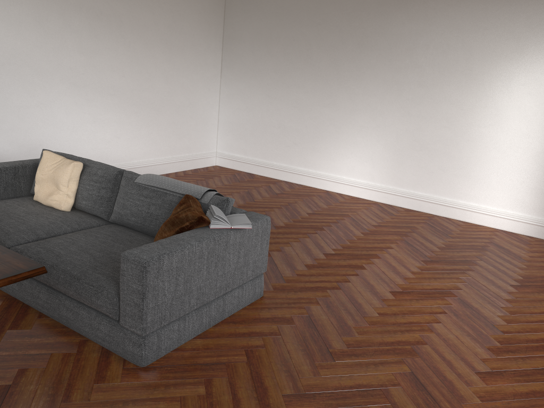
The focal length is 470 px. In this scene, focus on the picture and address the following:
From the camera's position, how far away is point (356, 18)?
659 centimetres

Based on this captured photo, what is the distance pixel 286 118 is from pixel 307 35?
49.6 inches

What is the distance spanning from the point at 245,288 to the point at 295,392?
3.24 feet

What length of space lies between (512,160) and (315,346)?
4.22 m

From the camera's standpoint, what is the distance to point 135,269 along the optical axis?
2.50m

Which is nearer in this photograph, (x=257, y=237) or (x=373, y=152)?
(x=257, y=237)

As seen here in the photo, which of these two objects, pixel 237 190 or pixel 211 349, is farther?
pixel 237 190

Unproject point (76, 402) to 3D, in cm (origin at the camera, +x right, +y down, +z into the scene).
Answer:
(-97, 93, 233)

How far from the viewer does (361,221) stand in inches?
231

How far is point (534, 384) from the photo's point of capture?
112 inches

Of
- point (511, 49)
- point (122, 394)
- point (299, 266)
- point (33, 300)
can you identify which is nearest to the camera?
point (122, 394)

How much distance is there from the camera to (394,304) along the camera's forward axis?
370 cm

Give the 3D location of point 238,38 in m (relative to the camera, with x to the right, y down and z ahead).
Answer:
(-0.54, -2.87, 7.69)

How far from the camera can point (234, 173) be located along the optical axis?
7910 millimetres

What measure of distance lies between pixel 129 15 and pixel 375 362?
5.46m

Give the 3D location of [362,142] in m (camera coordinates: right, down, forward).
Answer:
(1.32, -1.05, 6.89)

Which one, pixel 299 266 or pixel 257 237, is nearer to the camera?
pixel 257 237

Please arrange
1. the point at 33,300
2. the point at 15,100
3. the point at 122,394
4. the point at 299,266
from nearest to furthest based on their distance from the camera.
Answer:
the point at 122,394 → the point at 33,300 → the point at 299,266 → the point at 15,100

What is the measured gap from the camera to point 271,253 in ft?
14.9

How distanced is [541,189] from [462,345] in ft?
11.4

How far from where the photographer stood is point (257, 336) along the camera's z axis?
307 centimetres

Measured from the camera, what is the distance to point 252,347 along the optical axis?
2945 millimetres

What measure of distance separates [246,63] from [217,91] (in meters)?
0.72
